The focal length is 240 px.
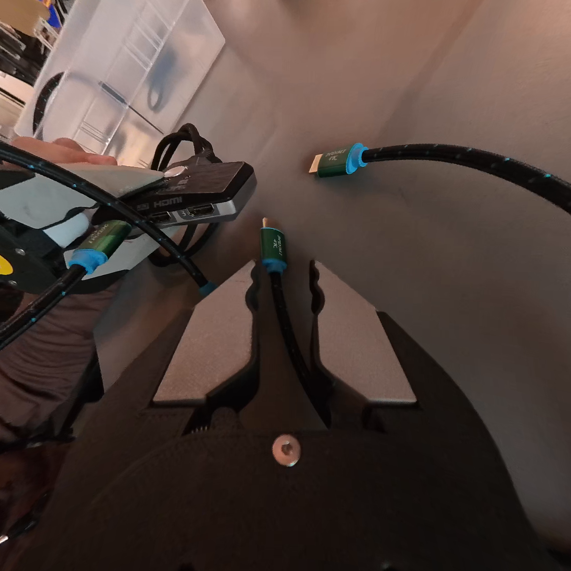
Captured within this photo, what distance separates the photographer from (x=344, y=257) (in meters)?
0.148

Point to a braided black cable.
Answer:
(287,324)

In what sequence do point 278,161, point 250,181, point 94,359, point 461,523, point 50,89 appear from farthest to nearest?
point 94,359 > point 50,89 > point 278,161 > point 250,181 > point 461,523

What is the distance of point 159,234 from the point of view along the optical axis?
135 millimetres

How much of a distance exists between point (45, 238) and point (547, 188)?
277mm

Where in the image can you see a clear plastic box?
[124, 77]

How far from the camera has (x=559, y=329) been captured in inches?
3.68

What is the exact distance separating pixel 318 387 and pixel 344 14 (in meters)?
0.284

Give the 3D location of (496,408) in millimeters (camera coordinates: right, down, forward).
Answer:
(86, 50, 98)

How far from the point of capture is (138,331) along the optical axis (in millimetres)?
248

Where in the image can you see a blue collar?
[208, 287]

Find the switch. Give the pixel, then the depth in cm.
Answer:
(197, 191), 12.4 cm

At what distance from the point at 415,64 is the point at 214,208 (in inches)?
6.26

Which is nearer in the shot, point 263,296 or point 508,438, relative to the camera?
point 508,438

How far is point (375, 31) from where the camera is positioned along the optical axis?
0.175 metres

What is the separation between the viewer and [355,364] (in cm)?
7.3

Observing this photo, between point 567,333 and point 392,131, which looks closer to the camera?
point 567,333

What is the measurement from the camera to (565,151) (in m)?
0.105

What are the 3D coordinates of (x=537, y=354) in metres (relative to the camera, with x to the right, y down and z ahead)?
(0.100, 0.028, 0.095)

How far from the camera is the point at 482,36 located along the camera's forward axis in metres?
0.134

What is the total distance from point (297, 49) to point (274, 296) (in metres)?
0.231

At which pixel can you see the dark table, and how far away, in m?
[432,278], 0.120 m
